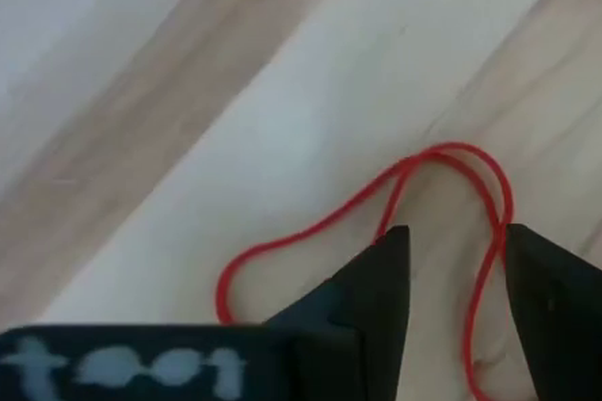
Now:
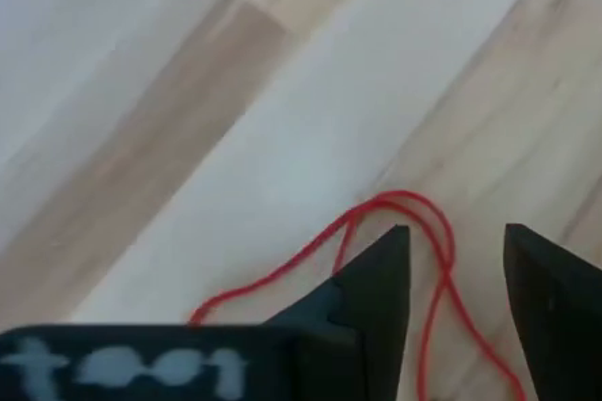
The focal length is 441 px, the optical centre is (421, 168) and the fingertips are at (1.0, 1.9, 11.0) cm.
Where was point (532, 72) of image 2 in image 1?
[600, 22]
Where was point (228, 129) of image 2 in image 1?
[263, 65]
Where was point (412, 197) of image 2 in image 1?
[468, 149]
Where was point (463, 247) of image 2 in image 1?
[522, 204]
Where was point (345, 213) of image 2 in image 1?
[394, 165]
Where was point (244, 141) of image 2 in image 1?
[282, 79]
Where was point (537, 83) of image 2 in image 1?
out of view
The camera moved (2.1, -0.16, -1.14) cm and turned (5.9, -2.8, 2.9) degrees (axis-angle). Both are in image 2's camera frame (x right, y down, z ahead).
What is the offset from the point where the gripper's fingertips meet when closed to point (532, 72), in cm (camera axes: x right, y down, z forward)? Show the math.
Match in image 1: (600, 22)
Lens distortion: small
With the camera's turn undone = (600, 22) rotated by (-5.9, 2.8, -2.9) degrees = (613, 59)
Parallax in x = 613 - 532 = 81 px
Pixels from centre = 613 - 421 = 192 px
Depth = (focal length · move right - pixels from centre · move ahead) / parallax = (441 · 2.1 - 192 · (-1.14)) / 81 = (926.1 - (-218.88)) / 81 = 1144.98 / 81 = 14.1 cm
Right of the camera = (x - centre x) · depth / focal length = (532 - 421) · 14.1 / 441 = 3.5 cm
Down from the camera = (y - centre y) · depth / focal length = (72 - 168) · 14.1 / 441 = -3.1 cm
From the fingertips = (right, down, depth) - fingertips = (3.5, -3.1, 14.1) - (1.0, 1.9, 11.0) = (2.5, -5.0, 3.1) cm
Is that point where the fingertips would close? no
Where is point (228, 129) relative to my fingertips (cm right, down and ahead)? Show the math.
Match in image 1: (263, 65)
Lens distortion: small
With the camera's turn undone = (263, 65) rotated by (-5.9, 2.8, -2.9) degrees = (286, 120)
Parallax in x = 286 - 228 = 58 px
Pixels from centre = 286 - 421 = -135 px
Depth = (focal length · move right - pixels from centre · move ahead) / parallax = (441 · 2.1 - (-135) · (-1.14)) / 58 = (926.1 - 153.9) / 58 = 772.2 / 58 = 13.3 cm
Right of the camera = (x - centre x) · depth / focal length = (228 - 421) · 13.3 / 441 = -5.8 cm
Down from the camera = (y - centre y) · depth / focal length = (129 - 168) · 13.3 / 441 = -1.2 cm
From the fingertips = (right, down, depth) - fingertips = (-5.8, -1.2, 13.3) - (1.0, 1.9, 11.0) = (-6.8, -3.1, 2.3) cm
Is that point where the fingertips would close? no
